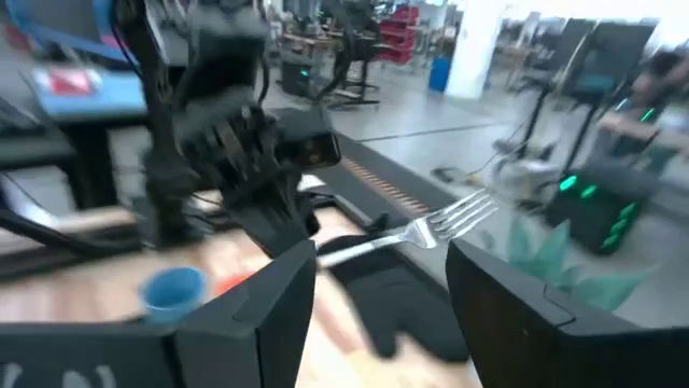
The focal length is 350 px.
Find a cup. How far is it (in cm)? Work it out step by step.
Position in the image: (173, 291)
Opposite edges: (141, 295), (205, 295)
Size in the image = 205 − 141 = 64 px
Actual size ≈ 8.0 cm
Distance from the camera = focal length × actual size ÷ size in the image = 350 × 8.0 ÷ 64 = 43.8 cm
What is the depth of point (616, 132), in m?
2.752
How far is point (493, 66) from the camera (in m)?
5.565
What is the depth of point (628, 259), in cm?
235.3
